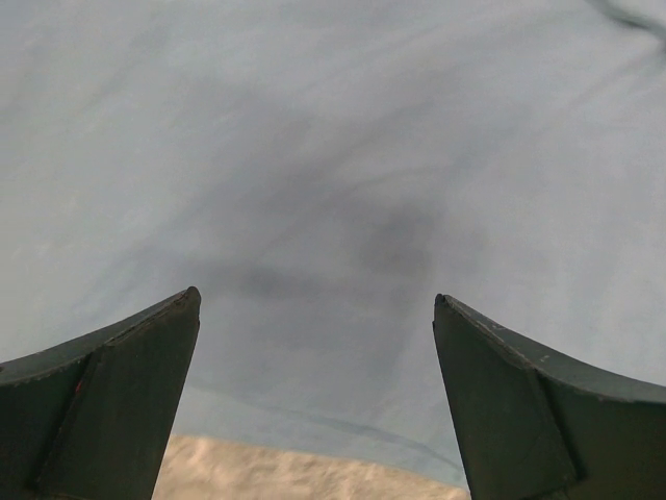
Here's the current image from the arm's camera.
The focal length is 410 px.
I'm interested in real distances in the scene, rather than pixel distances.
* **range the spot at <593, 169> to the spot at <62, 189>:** 31 centimeters
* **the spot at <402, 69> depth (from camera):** 22 centimeters
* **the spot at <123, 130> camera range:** 20 centimeters
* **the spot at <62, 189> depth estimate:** 20 centimeters
